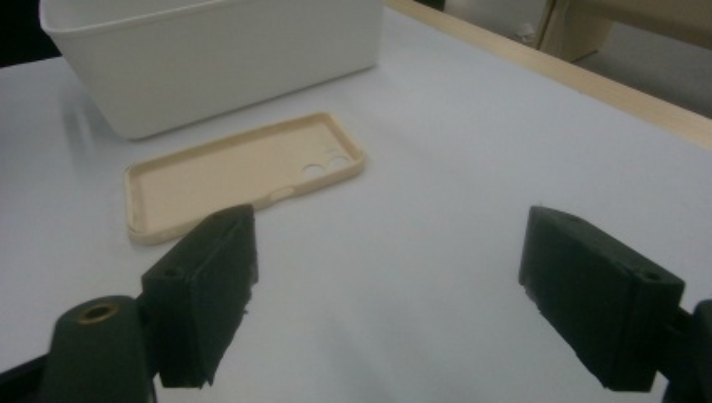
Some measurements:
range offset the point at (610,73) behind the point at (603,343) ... 1751 millimetres
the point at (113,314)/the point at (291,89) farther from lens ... the point at (291,89)
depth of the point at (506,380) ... 170 millimetres
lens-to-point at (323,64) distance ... 350 millimetres
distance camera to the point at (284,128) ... 310 millimetres
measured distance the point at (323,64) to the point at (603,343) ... 332 millimetres
